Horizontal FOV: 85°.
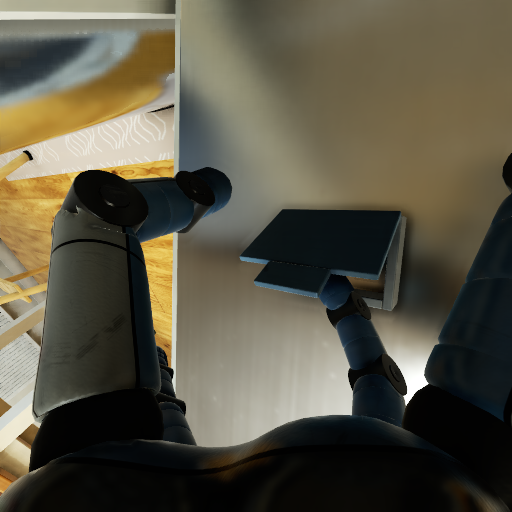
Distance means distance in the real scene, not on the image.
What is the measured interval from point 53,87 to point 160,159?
1.353 feet

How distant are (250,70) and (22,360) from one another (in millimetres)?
3070

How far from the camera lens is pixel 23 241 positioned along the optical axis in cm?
189.2

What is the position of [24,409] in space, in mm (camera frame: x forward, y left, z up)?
(1013, 842, -558)

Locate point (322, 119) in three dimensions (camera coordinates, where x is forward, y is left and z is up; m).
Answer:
(0.213, -0.051, 0.105)

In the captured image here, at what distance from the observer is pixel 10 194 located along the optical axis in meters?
1.476

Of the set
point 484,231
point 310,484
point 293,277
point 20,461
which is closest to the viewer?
point 310,484

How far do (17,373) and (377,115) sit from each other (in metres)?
3.181

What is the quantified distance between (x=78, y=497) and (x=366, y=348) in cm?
11.7

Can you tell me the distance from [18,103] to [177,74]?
0.536 ft

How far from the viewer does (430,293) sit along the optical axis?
0.181m

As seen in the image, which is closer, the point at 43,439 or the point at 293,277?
the point at 43,439

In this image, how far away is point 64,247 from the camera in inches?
2.23

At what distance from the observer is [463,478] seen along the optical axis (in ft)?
0.086

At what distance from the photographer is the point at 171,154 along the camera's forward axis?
0.672 m

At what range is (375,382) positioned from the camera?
0.112 meters

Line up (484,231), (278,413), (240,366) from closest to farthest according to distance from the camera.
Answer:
(484,231) → (278,413) → (240,366)

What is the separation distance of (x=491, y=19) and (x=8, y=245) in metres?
2.936

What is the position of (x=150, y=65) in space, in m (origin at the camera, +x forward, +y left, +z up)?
(0.379, 0.144, 0.259)

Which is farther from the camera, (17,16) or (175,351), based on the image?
(175,351)

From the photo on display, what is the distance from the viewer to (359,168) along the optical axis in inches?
7.90

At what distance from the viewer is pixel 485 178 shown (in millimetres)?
162

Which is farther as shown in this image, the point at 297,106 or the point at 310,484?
the point at 297,106
